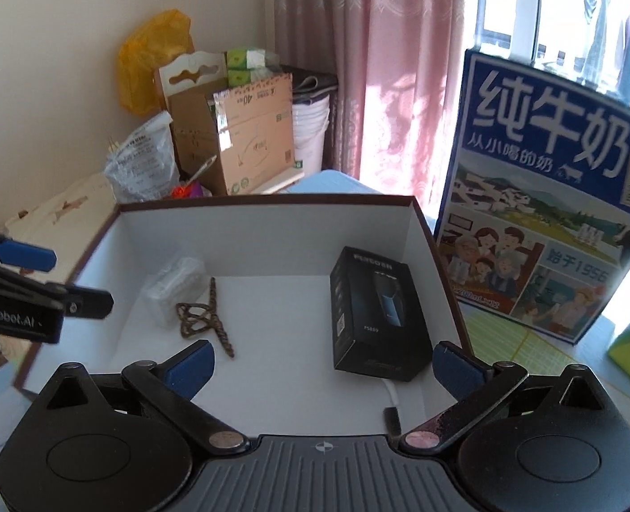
- camera to the black carton distance pls
Measure in m.
- 0.286 m
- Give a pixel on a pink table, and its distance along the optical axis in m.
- pink table not visible
- Where along the depth axis is the surface at <377, 11>, counting from the camera (m)?
- 1.079 m
- Can you see a white box?
- yes
- closer to camera: the surface at <111, 195> or the surface at <565, 103>?
- the surface at <565, 103>
- how far apart the milk carton at <548, 231> and the surface at <360, 29>
Measure in m.
- 1.289 m
